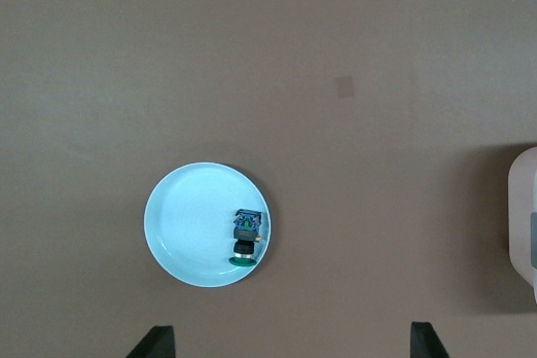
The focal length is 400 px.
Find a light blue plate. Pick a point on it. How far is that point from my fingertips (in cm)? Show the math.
Where the fingertips would meet: pixel (295, 331), depth ≈ 16.4 cm
Light blue plate: pixel (191, 206), depth ≈ 58.8 cm
Forward = object depth − fingertip depth = 58.8 − 16.4 = 42.4 cm
Right of the fingertips ≈ -17.9 cm
Down from the fingertips ≈ -2.4 cm
Total distance = √(forward² + right² + down²) = √(42.4² + (-17.9)² + (-2.4)²) = 46.1 cm
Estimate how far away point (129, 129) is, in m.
0.581
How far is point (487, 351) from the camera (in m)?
0.605
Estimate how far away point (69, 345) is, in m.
0.620
